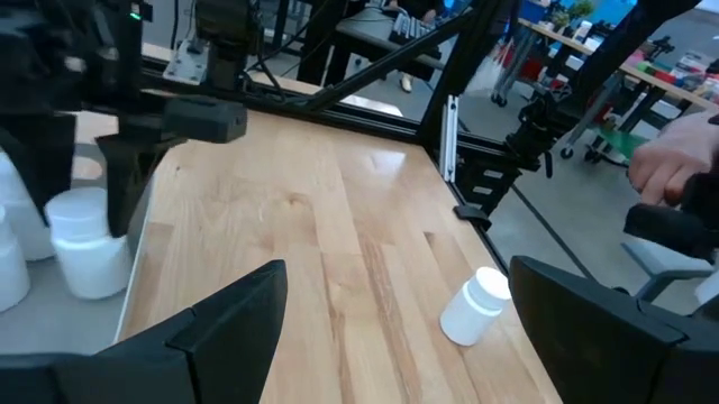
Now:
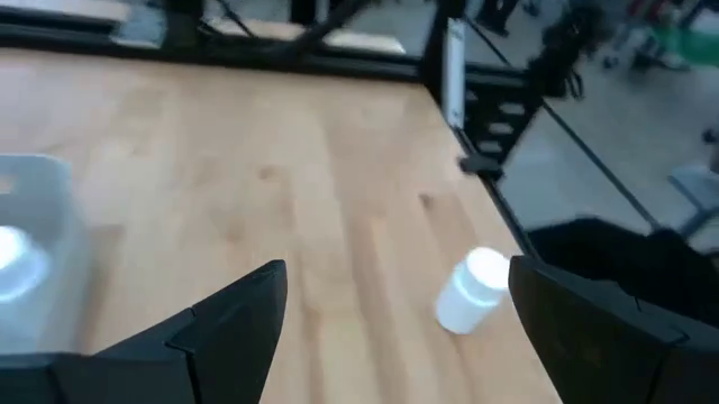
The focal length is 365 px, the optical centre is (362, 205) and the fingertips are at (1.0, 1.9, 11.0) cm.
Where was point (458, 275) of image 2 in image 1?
[466, 288]
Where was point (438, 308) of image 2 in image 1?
[444, 323]
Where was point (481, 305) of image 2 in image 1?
[487, 314]
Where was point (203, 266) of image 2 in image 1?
[242, 266]
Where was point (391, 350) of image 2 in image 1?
[406, 352]
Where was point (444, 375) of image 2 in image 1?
[453, 377]
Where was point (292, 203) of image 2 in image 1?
[315, 225]
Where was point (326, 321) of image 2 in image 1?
[349, 322]
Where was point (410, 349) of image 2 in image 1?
[422, 354]
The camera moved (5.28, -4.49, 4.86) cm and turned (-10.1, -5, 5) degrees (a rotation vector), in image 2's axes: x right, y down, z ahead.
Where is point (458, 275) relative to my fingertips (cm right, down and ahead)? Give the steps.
In image 1: (466, 288)
Lens distortion: small
With the camera's turn undone = (466, 288) rotated by (10.1, 5, -5) degrees = (503, 213)
Shift in y = 213 - 275 = -62 px
Pixels from centre = 213 - 205 = 8 px
Depth = (focal length * move down - pixels from centre * move ahead) / shift = (365 * (-4.49) - 8 * 4.86) / (-62) = (-1638.85 - 38.88) / (-62) = -1677.73 / (-62) = 27.1 cm
Right of the camera = (x - centre x) * depth / focal length = (458 - 362) * 27.1 / 365 = 7.1 cm
Down from the camera = (y - centre y) * depth / focal length = (275 - 205) * 27.1 / 365 = 5.2 cm
From the fingertips = (right, down, depth) - fingertips = (7.1, 5.2, 27.1) - (1.0, 1.9, 11.0) = (6.1, 3.3, 16.1) cm
If I closed now, would that point be between the fingertips? no
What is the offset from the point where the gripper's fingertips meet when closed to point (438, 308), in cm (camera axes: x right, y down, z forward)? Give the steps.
In image 1: (444, 323)
Lens distortion: small
With the camera's turn undone = (444, 323) rotated by (10.1, 5, -5) degrees = (482, 248)
Shift in y = 248 - 308 = -60 px
Pixels from centre = 248 - 205 = 43 px
Depth = (focal length * move down - pixels from centre * move ahead) / shift = (365 * (-4.49) - 43 * 4.86) / (-60) = (-1638.85 - 208.98) / (-60) = -1847.83 / (-60) = 30.8 cm
Right of the camera = (x - centre x) * depth / focal length = (438 - 362) * 30.8 / 365 = 6.4 cm
Down from the camera = (y - centre y) * depth / focal length = (308 - 205) * 30.8 / 365 = 8.7 cm
From the fingertips = (right, down, depth) - fingertips = (6.4, 8.7, 30.8) - (1.0, 1.9, 11.0) = (5.4, 6.8, 19.8) cm
If I closed now, would that point be between the fingertips? no
